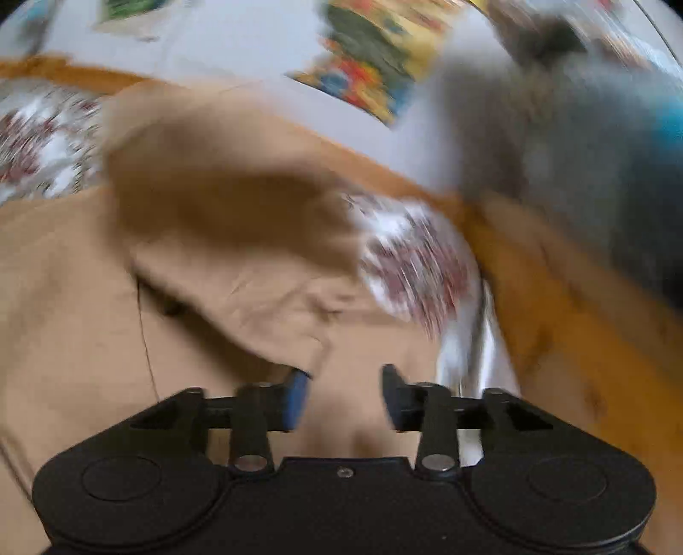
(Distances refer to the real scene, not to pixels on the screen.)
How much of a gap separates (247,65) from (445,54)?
405 millimetres

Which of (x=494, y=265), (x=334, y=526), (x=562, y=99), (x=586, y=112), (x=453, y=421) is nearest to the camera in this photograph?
(x=334, y=526)

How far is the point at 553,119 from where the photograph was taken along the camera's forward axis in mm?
299

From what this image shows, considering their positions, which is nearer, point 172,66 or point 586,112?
point 586,112

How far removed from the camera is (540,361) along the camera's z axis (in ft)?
1.086

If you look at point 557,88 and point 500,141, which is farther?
point 500,141

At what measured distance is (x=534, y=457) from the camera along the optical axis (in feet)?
0.175

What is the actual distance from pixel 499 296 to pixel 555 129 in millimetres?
248

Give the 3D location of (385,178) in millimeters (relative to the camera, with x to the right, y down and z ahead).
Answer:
(71, -217, 560)

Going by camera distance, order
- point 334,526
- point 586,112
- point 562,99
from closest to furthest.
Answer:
point 334,526 → point 586,112 → point 562,99

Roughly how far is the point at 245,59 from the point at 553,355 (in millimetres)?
730

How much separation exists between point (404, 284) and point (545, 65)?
40.7 cm

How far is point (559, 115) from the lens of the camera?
0.937 feet

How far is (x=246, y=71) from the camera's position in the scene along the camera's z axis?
0.502 m

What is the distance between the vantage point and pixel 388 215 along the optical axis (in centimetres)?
46.4

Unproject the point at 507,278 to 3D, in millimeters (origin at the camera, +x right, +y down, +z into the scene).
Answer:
(230, -24, 419)

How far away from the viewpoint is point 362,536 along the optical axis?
4.0 cm

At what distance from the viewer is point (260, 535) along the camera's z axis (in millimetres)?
39

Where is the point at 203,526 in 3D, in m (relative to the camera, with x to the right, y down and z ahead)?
(-0.025, 0.040, 0.040)

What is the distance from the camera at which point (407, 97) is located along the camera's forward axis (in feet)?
1.790

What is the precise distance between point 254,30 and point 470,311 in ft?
2.187

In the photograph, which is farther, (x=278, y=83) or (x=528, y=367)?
(x=278, y=83)

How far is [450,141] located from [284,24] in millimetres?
429
